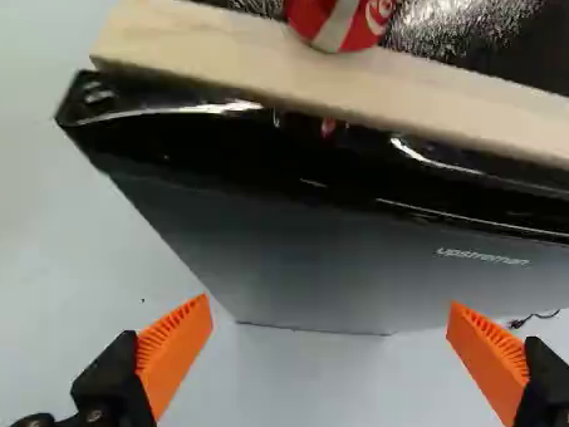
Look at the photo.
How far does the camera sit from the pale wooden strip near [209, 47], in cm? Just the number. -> 15.7
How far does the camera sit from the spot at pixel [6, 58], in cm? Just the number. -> 114.4
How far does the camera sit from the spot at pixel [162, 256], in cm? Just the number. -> 87.0
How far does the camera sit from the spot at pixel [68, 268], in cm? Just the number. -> 84.0
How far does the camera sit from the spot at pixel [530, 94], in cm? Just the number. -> 16.8
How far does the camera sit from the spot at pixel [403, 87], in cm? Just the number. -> 15.9
